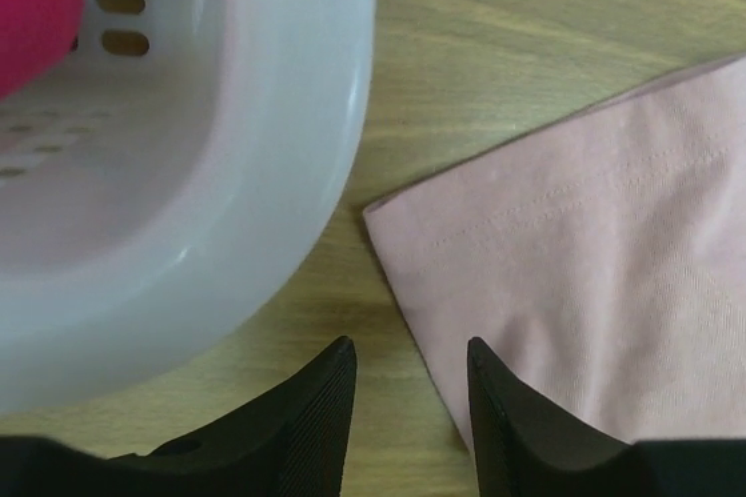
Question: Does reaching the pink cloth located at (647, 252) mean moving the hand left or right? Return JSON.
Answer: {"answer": "right"}

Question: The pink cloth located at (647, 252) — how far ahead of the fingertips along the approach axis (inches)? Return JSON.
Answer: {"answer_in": 1.7}

